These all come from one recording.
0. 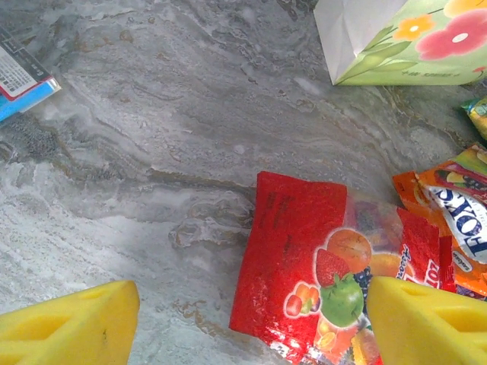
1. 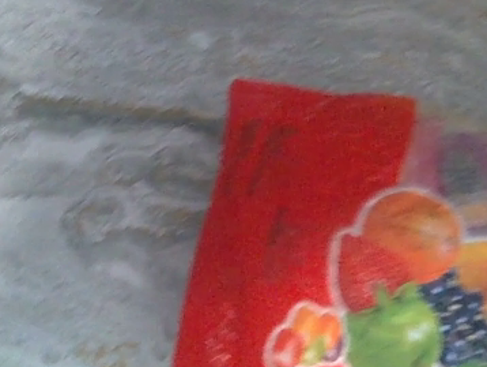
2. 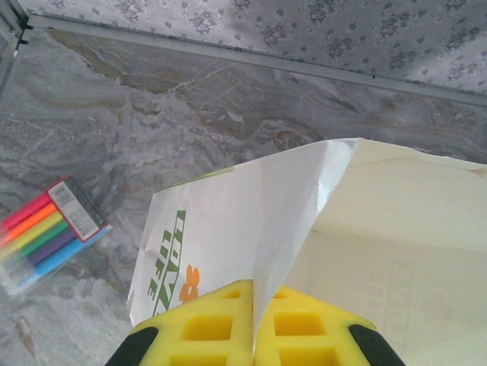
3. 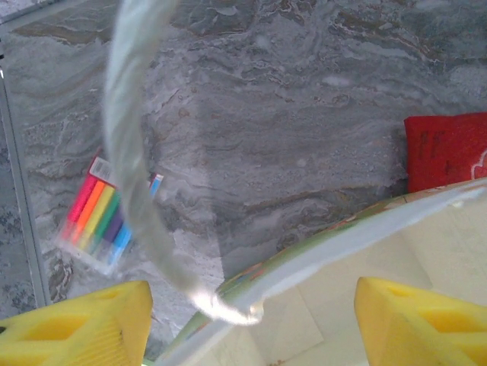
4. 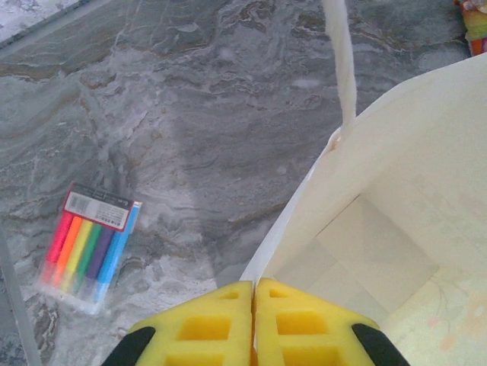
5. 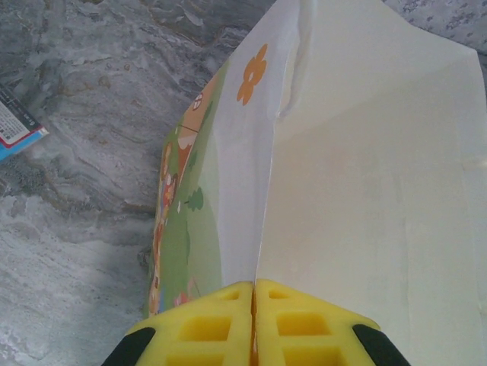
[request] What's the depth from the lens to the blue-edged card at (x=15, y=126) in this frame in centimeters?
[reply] 30
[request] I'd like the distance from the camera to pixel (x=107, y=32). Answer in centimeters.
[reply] 37
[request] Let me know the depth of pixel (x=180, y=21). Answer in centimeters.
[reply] 41
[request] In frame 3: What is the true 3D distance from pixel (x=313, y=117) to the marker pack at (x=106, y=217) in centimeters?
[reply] 28
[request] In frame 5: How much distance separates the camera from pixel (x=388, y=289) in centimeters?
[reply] 30
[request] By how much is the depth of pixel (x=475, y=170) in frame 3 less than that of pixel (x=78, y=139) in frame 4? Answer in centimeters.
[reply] 11
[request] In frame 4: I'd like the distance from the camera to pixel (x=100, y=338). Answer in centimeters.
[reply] 35
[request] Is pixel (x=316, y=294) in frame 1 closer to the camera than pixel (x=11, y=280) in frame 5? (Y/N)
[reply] Y
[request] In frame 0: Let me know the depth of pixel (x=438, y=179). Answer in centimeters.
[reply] 31
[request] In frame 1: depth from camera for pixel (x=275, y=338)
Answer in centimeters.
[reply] 18
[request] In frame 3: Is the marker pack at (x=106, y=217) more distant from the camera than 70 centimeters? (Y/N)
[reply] N
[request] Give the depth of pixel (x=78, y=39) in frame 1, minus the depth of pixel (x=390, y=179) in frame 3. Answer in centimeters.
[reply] -9
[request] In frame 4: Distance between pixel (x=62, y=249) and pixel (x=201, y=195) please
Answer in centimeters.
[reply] 18
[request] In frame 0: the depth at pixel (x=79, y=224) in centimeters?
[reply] 25
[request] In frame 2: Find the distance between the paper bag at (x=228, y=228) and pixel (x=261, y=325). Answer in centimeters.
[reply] 6
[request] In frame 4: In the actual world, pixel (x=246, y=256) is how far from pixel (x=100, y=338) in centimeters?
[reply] 20
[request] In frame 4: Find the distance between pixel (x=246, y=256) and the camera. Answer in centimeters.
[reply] 34
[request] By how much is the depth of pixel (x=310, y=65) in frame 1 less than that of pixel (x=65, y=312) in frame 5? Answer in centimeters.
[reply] 4
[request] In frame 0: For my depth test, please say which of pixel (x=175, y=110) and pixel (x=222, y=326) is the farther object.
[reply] pixel (x=175, y=110)
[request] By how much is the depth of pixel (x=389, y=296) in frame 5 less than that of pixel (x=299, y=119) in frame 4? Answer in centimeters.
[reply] 6
